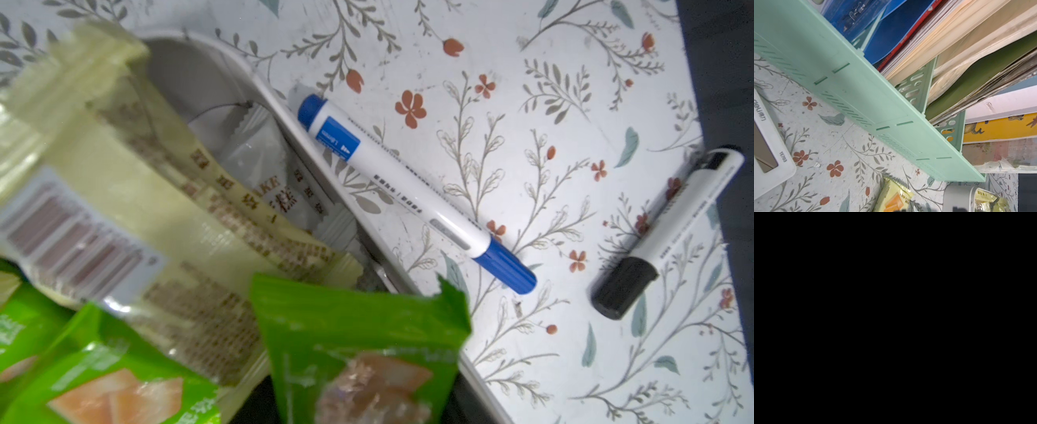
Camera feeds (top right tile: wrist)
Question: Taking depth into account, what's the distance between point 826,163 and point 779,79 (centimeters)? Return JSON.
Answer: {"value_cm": 8.7}

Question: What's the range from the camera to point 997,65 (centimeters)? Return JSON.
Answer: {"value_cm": 17.0}

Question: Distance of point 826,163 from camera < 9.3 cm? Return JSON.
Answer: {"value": false}

